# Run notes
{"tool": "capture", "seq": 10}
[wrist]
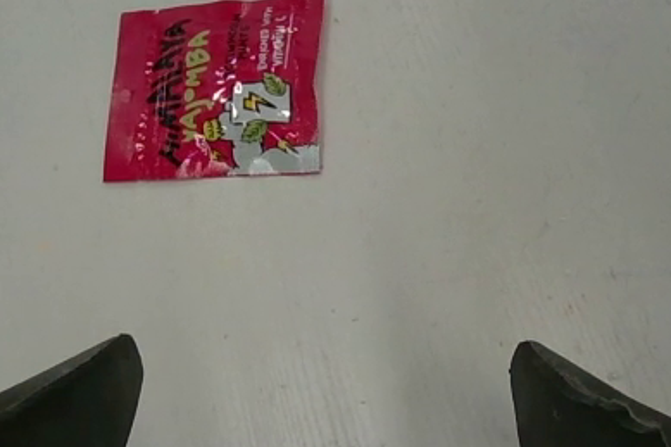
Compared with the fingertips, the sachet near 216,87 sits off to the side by 5.8 centimetres to the left.
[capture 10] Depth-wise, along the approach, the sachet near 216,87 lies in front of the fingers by 18.8 centimetres.
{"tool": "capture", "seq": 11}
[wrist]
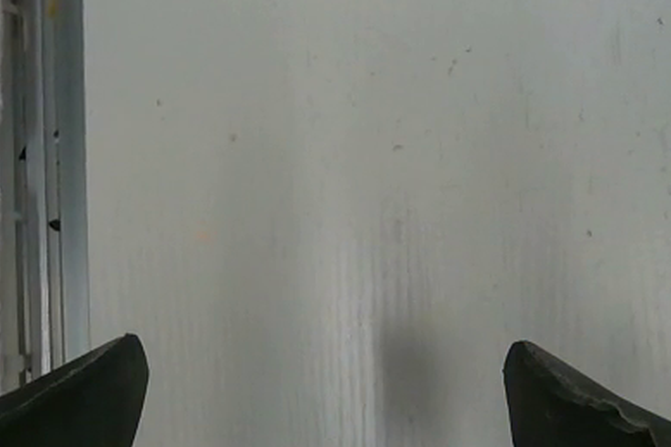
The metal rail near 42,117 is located 21.1 centimetres from the end effector's fingertips.
